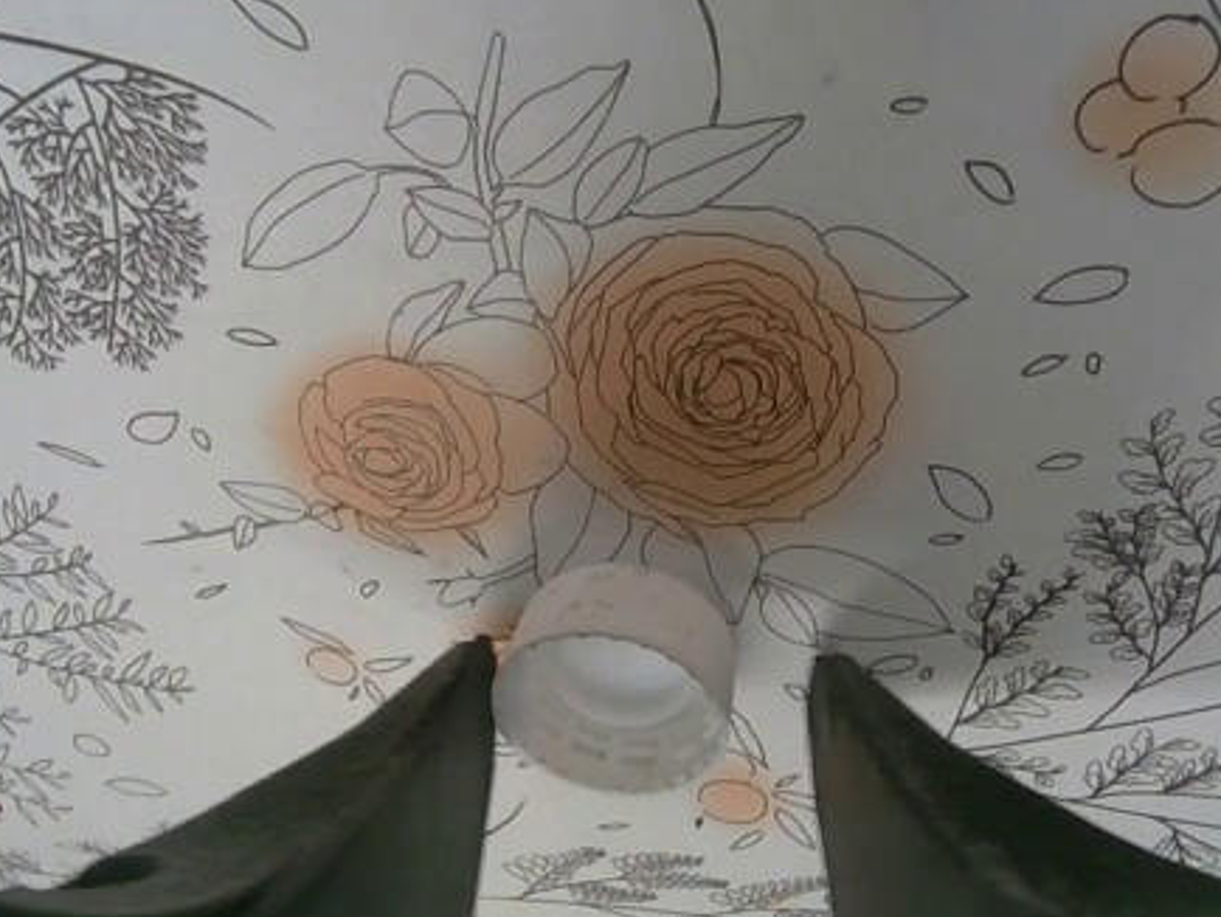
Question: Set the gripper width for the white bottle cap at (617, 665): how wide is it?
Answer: 2.9 centimetres

